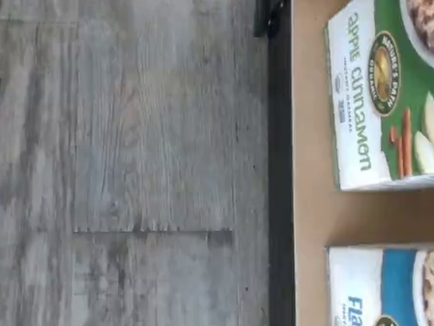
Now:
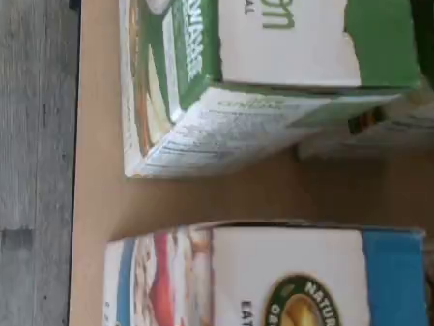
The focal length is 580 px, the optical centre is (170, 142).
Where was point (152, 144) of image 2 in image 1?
[421, 173]
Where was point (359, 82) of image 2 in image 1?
out of view
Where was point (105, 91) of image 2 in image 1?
[316, 116]
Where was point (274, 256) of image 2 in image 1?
out of view
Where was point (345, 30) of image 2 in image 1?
out of view
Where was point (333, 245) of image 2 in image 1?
out of view
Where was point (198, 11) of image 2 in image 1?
out of view
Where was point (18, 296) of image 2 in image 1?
[224, 287]
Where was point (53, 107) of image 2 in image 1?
[243, 124]
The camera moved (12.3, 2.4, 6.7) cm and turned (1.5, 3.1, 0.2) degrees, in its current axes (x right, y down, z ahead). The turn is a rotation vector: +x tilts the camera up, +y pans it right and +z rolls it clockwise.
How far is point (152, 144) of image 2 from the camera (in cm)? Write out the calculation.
In image 1: (421, 173)
Lens distortion: small
With the camera's turn undone = (421, 173) rotated by (-1.5, -3.1, -0.2) degrees = (385, 187)
Shift in x = 385 − 152 = 233 px
Pixels from centre = 385 − 170 = 215 px
Depth = (focal length × move right − pixels from centre × move ahead) / shift = (580 × 12.3 − 215 × 6.7) / 233 = (7134 − 1440.5) / 233 = 5693.5 / 233 = 24.4 cm
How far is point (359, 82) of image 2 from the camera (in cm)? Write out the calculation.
In image 1: out of view, so can't triangulate
Estimated depth ≈ 16.7 cm
